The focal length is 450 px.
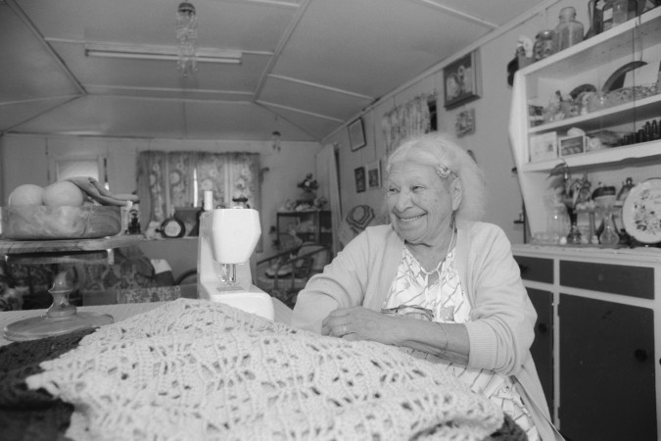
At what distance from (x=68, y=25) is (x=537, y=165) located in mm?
3934

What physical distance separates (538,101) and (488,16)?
896mm

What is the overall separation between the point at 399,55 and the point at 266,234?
476 cm

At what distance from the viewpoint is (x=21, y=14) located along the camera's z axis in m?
3.65

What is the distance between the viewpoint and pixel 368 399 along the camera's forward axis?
1.64ft

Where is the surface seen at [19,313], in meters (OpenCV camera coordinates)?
(-1.09, 0.32, 1.58)

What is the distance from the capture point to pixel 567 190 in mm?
2713

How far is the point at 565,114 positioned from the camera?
8.52ft

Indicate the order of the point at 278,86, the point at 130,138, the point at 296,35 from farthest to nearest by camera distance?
the point at 130,138, the point at 278,86, the point at 296,35

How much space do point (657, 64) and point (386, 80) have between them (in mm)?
2914

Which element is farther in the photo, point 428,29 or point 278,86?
point 278,86

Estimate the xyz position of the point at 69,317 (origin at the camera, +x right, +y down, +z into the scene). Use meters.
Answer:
(-0.75, 0.27, 1.28)

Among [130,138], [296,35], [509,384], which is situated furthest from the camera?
[130,138]

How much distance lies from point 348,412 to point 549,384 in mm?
2343

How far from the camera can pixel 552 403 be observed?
238 centimetres

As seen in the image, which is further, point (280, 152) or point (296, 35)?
point (280, 152)

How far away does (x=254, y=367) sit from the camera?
0.53m

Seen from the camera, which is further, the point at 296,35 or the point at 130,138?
the point at 130,138

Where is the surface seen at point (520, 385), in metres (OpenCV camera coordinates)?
(0.52, 0.45, 1.23)

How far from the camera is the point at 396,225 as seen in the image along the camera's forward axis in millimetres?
1547

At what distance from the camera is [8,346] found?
2.51ft

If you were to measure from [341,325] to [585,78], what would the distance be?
2.54 meters

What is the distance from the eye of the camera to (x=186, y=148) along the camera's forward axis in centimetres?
803
